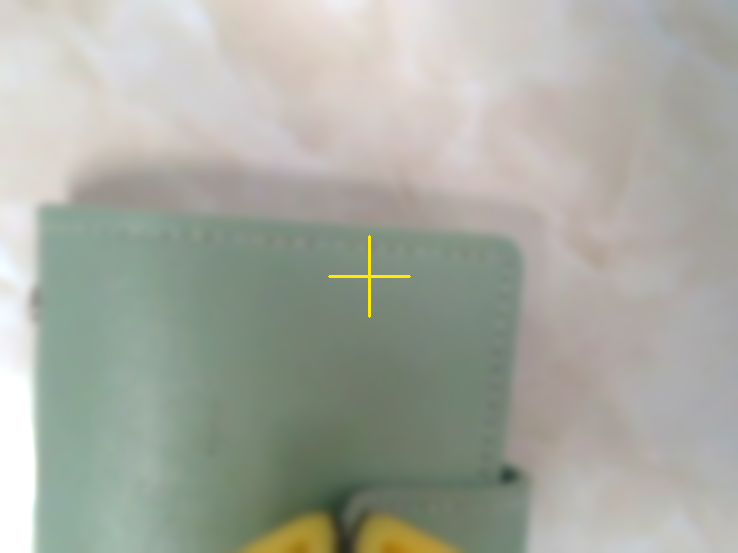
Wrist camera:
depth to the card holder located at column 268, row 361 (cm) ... 9
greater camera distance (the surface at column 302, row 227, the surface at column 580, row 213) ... surface at column 580, row 213
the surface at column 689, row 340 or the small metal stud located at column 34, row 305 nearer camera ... small metal stud located at column 34, row 305
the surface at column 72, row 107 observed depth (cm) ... 10
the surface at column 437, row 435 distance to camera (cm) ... 10
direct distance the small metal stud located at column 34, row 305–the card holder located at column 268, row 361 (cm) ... 4
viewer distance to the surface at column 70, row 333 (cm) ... 9
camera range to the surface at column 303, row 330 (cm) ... 9
